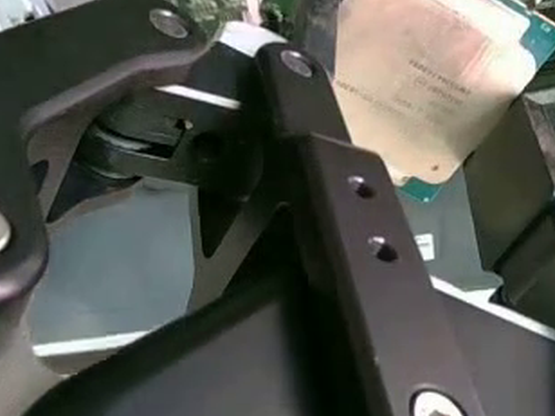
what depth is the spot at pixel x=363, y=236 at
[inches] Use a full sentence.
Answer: The spot at pixel x=363, y=236 is at a depth of 3.1 inches.
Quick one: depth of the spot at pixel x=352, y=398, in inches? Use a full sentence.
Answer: Looking through the camera, the spot at pixel x=352, y=398 is about 2.6 inches away.
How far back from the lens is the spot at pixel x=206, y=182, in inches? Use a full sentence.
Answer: The spot at pixel x=206, y=182 sits 4.3 inches from the camera.
